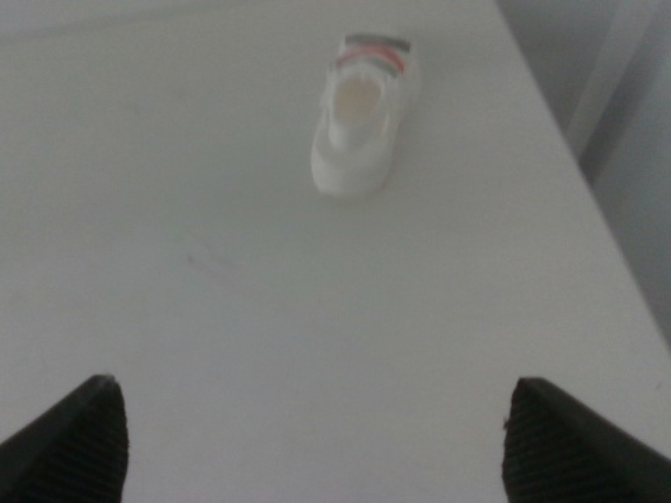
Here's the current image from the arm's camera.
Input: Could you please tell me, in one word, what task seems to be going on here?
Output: Reaching
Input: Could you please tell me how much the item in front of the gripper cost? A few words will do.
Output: Can't tell from the photo.
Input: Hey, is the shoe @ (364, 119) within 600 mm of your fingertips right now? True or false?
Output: true
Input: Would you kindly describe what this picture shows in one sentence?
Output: A small white object with red and grey bands sits near the far edge of a plain pale surface, with two dark gripper fingers at the bottom corners.
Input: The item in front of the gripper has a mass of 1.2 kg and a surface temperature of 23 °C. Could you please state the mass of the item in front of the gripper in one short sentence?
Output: Its mass is 1.2 kg.
